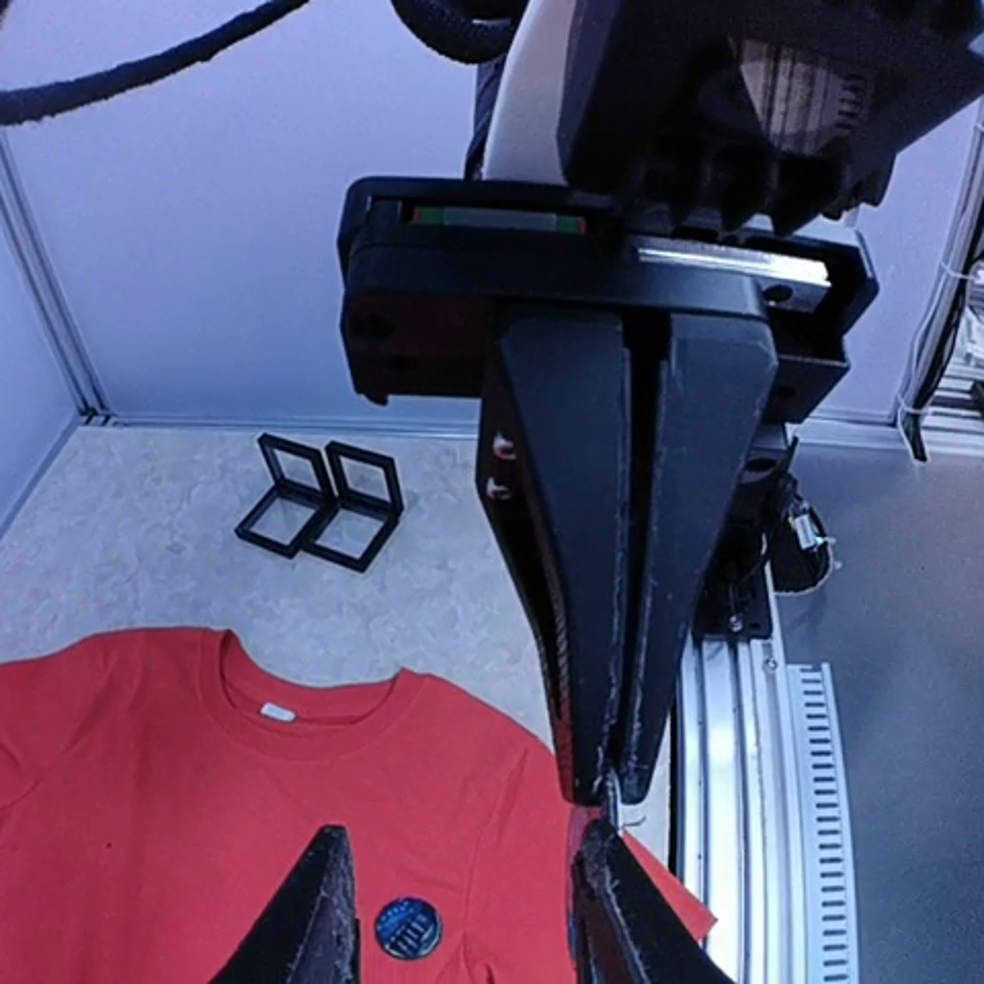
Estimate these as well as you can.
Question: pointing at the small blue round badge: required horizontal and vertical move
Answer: Left 0.032 meters and down 0.353 meters.

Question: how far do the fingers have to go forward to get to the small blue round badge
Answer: 0.187 meters.

